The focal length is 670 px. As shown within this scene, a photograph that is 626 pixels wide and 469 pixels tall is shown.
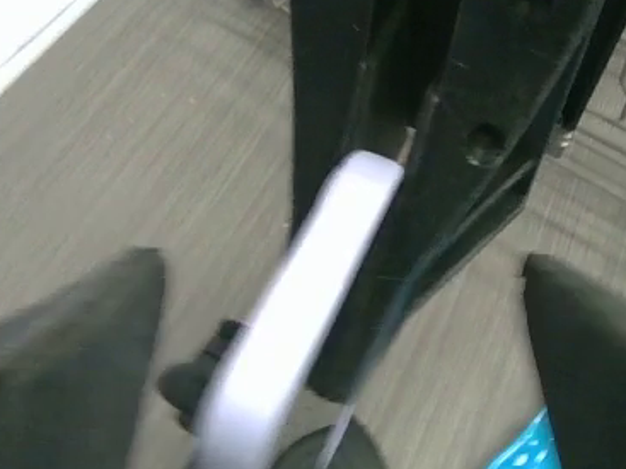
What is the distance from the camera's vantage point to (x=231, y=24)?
1.812 feet

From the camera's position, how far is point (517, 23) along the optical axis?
11.1cm

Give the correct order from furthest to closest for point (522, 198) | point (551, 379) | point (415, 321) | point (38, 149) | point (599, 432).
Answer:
point (38, 149), point (415, 321), point (522, 198), point (551, 379), point (599, 432)

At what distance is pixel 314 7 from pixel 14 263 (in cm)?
38.5

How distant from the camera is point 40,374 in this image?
0.092 metres

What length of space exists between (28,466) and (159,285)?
0.062 meters

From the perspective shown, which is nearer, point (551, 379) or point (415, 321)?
point (551, 379)

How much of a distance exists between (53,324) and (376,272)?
0.241ft

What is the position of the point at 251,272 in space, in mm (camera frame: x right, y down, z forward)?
(-39, 23, 437)

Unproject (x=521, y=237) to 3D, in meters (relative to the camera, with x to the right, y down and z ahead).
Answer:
(0.136, 0.002, 0.431)

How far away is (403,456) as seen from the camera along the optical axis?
1.225 ft

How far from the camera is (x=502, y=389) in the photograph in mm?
385

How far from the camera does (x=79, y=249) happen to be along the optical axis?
457 millimetres

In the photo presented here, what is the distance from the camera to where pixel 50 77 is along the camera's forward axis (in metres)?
0.539

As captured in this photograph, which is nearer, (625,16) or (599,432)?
(599,432)

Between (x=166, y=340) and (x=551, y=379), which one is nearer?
(x=551, y=379)

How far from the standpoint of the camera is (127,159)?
0.491 metres

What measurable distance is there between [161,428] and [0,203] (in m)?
0.207

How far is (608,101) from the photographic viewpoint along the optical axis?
18.77 inches

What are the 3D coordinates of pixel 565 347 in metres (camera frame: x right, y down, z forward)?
(0.045, 0.020, 0.119)

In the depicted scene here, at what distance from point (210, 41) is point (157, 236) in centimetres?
18.2

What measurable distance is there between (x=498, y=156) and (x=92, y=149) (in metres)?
0.422

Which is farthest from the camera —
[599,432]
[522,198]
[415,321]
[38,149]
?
[38,149]
